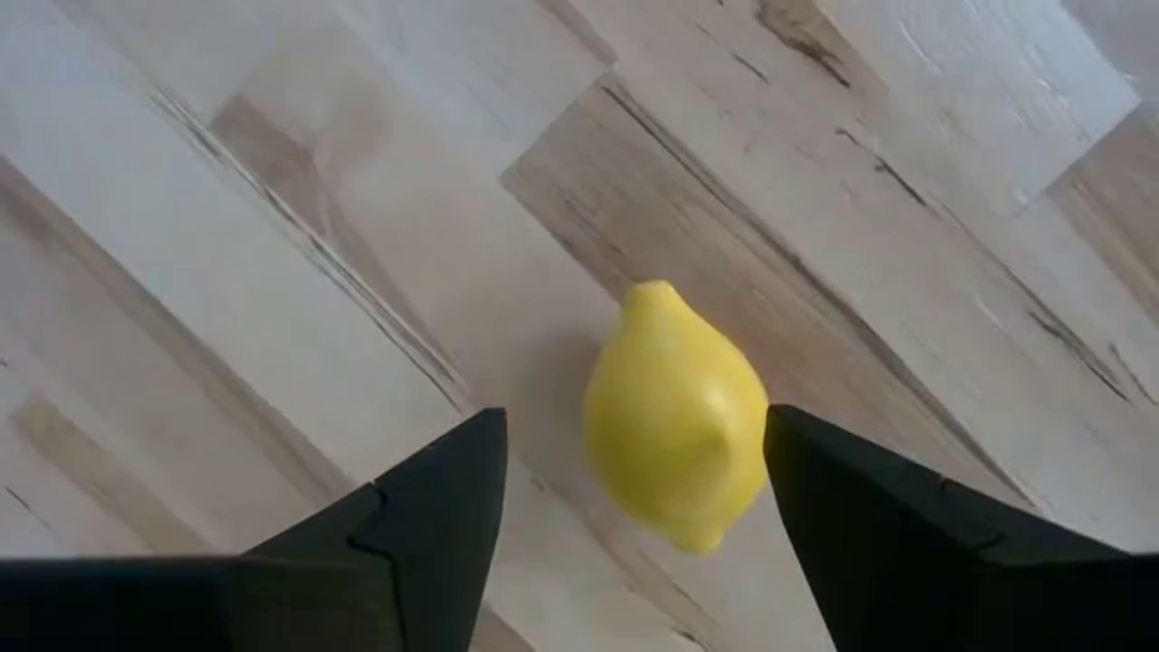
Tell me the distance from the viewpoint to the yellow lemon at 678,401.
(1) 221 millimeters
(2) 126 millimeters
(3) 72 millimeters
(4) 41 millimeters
2
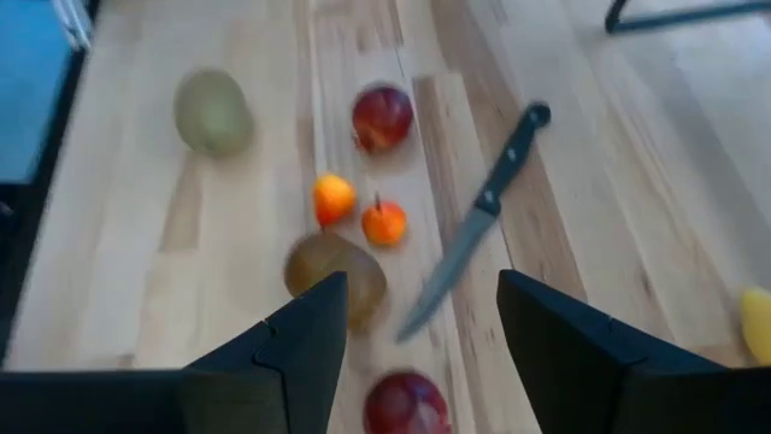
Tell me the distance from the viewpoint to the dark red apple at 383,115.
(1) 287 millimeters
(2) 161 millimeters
1
